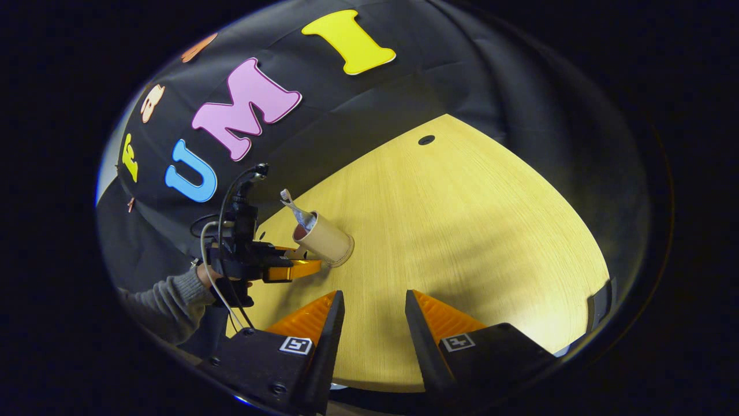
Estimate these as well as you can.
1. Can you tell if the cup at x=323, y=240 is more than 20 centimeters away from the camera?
Yep.
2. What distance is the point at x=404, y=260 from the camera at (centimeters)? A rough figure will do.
28 centimeters.
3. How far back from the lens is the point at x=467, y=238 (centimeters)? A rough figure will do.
23 centimeters.
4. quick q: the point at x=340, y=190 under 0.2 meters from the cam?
Nope.
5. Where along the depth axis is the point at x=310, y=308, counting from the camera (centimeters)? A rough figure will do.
12 centimeters.
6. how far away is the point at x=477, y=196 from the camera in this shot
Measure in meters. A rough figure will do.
0.26 meters.
